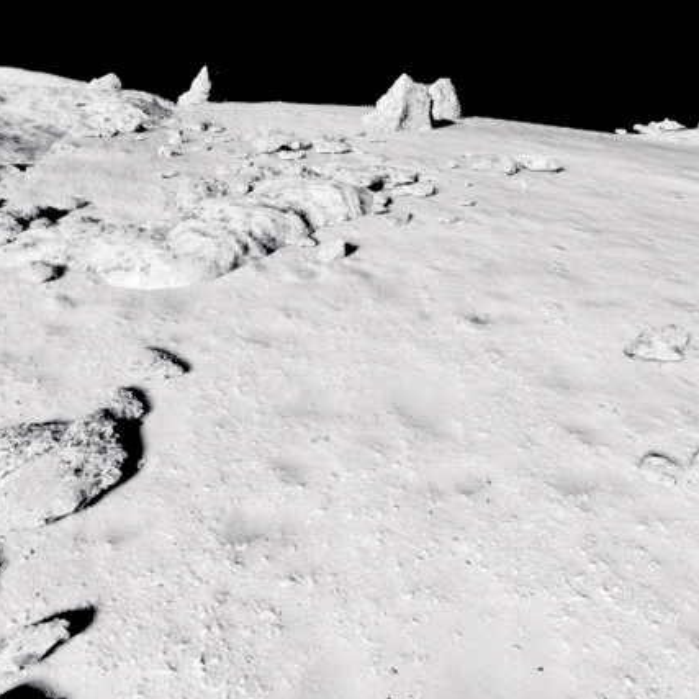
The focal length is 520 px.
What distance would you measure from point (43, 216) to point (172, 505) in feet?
36.7

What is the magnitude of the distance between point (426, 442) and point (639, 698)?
12.5 feet

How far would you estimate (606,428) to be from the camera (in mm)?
7290

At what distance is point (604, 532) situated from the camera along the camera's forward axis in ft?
19.0

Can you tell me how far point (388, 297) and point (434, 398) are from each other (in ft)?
11.2

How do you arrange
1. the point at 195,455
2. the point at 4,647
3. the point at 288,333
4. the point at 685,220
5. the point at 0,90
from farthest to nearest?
the point at 0,90
the point at 685,220
the point at 288,333
the point at 195,455
the point at 4,647

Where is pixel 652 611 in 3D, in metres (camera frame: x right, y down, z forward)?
(3.17, 2.73, 4.96)

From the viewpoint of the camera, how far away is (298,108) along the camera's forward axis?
3534 cm

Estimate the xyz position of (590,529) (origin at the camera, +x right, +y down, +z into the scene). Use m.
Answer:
(2.87, 2.15, 5.83)

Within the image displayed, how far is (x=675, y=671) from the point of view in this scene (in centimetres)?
445

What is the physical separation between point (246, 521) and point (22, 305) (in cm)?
741

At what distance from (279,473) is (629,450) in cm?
480

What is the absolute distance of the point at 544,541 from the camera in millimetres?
5731

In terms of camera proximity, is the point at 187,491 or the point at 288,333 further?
the point at 288,333

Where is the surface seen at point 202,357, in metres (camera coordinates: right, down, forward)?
(-2.46, 0.19, 9.11)

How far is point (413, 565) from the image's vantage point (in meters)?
5.55

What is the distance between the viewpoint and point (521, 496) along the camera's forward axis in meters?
6.28

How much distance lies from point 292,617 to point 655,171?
73.1ft

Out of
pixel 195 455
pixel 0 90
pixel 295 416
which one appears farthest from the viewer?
pixel 0 90

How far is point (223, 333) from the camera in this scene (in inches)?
384

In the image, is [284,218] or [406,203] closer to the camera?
[284,218]

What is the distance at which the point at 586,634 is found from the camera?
4802 millimetres

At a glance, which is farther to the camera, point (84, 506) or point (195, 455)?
point (195, 455)
